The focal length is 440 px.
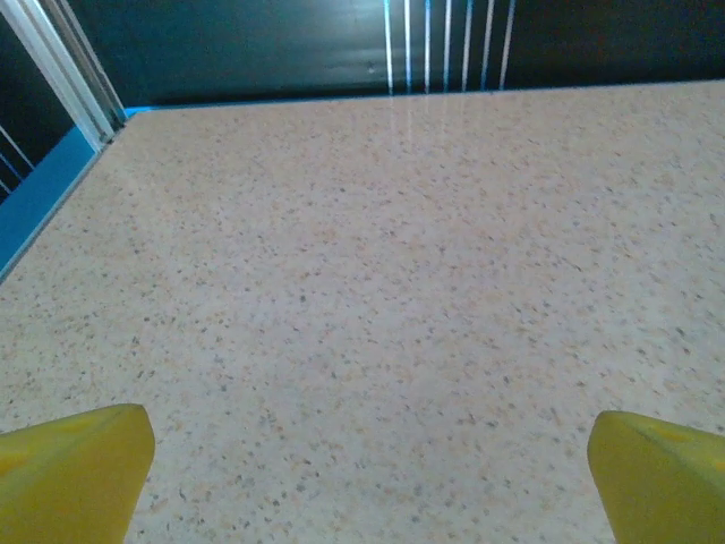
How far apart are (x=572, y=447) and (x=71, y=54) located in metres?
0.533

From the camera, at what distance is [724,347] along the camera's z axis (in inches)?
8.88

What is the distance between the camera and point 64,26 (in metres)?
0.419

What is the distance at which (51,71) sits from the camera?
431 mm

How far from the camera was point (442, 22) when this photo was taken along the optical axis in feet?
1.317

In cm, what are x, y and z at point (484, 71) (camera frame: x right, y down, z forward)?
(12.0, -19.6, 43.0)

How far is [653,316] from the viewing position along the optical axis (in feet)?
0.791

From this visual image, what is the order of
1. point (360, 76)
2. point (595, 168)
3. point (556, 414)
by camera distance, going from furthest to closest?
point (360, 76) > point (595, 168) > point (556, 414)

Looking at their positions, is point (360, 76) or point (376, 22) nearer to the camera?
point (376, 22)

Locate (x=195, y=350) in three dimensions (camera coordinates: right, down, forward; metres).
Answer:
(-0.098, 0.046, 0.257)

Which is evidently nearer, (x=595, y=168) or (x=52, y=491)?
(x=52, y=491)

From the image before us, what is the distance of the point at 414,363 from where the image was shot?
0.237 m

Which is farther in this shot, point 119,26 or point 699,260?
point 119,26

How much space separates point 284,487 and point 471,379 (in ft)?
0.346

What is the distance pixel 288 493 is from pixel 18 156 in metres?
0.415

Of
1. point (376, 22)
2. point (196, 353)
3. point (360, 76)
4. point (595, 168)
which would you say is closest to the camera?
point (196, 353)

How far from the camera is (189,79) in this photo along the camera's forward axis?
0.467 m

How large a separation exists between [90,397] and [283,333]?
112mm

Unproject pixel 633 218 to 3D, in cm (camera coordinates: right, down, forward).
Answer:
(18.1, -3.5, 29.1)

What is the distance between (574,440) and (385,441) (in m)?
0.088

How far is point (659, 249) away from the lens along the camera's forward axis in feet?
0.891

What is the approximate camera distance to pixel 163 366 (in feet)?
0.826

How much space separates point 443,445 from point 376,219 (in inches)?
6.43
